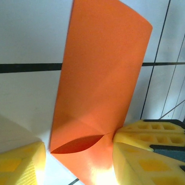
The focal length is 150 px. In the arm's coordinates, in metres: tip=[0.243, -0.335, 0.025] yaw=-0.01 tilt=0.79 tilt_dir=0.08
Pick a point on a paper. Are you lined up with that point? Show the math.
Paper: pixel (103, 77)
Going straight down, the gripper lands at: (62, 138)
Gap right in the image: about 0.042 m
Gap up in the image: about 0.033 m
Image right, in the arm's axes = (cos(yaw), sin(yaw)) = (cos(-0.01), sin(-0.01)) = (1.000, -0.010)
Image up, in the arm's axes = (-sin(yaw), cos(yaw)) = (0.010, 1.000)
Move = gap right * image right + gap up * image up = 0.042 * (1.000, -0.010) + 0.033 * (0.010, 1.000) = (0.042, 0.033) m
Target = tip + move = (0.243, -0.335) + (0.042, 0.033) = (0.285, -0.302) m
Length of the move = sqrt(0.042^2 + 0.033^2) = 0.053 m
Lined up (within 0.02 m)? 0.053 >= 0.02, so no
